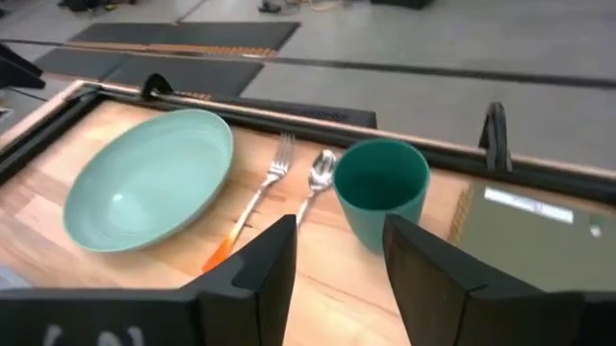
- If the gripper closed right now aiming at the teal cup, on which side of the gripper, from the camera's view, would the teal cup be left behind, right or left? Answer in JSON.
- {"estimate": "right"}
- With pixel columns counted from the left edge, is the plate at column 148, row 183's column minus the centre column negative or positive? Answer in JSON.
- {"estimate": "negative"}
